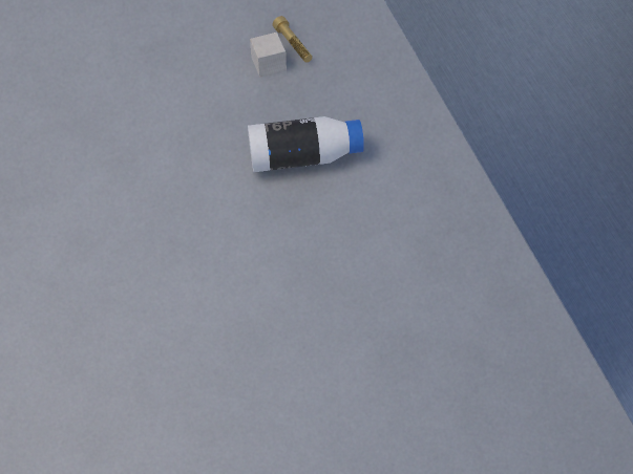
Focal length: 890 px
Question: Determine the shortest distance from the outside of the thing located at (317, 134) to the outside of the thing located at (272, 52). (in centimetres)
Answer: 8.4

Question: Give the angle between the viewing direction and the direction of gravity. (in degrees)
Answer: 33

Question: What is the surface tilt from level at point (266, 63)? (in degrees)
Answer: 90

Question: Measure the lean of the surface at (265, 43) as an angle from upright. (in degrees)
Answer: 90

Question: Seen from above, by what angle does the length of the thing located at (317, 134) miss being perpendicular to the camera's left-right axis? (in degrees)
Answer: 81

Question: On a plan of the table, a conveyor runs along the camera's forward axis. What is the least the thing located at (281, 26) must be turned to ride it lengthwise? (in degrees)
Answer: 31

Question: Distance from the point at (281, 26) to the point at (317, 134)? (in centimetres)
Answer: 17.2

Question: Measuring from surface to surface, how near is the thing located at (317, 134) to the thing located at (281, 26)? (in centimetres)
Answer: 9.3

